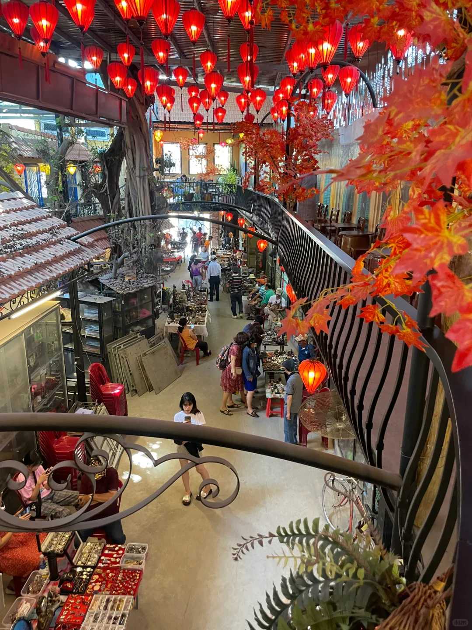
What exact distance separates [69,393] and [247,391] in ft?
11.4

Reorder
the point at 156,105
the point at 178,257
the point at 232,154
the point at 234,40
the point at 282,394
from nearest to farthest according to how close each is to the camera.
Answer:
the point at 282,394 < the point at 234,40 < the point at 178,257 < the point at 156,105 < the point at 232,154

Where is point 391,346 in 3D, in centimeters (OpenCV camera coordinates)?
(84, 17, 238)

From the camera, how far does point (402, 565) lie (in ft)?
5.01

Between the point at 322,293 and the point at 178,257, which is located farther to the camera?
the point at 178,257

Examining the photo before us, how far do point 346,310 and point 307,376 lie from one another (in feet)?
7.00

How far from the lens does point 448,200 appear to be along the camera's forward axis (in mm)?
1197

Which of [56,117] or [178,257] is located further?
[178,257]

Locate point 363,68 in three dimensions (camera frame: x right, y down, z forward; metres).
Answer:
(2.90, -5.59, 9.95)

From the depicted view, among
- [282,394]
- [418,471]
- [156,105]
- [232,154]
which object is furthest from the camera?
[232,154]

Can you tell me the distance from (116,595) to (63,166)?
10802 millimetres

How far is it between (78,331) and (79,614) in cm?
525

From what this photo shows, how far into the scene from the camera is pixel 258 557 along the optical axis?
17.3 ft

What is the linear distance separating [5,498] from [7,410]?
3.75 feet

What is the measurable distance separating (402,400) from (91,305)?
812 cm

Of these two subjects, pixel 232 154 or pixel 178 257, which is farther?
pixel 232 154

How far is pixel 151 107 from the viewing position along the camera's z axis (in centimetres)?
1612

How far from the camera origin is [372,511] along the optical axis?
5.02m

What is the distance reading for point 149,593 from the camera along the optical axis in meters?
4.81

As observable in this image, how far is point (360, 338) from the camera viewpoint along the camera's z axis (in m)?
3.92

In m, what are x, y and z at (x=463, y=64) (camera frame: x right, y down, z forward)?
(0.51, -0.56, 0.99)

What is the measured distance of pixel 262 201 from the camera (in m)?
14.6

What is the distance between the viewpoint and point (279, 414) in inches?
345
